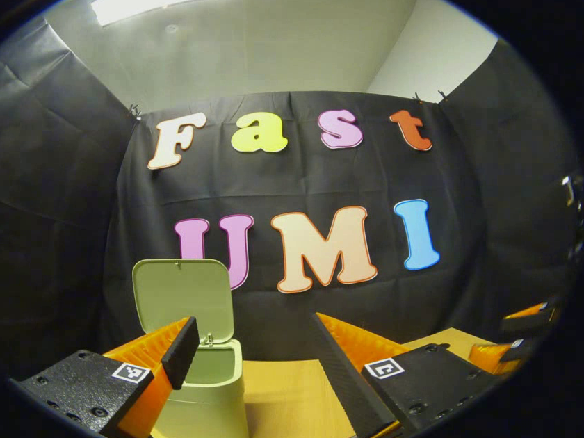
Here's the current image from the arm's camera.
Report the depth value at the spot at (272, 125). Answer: 86.8 centimetres.
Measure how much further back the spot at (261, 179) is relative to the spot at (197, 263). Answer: 44.3 centimetres.
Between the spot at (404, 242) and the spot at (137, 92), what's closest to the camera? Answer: The spot at (404, 242).
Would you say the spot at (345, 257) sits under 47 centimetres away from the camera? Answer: No.
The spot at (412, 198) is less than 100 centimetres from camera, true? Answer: Yes.
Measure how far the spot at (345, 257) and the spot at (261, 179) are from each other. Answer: 44.1 centimetres.
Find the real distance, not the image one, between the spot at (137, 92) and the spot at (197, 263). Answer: 259.3 centimetres.
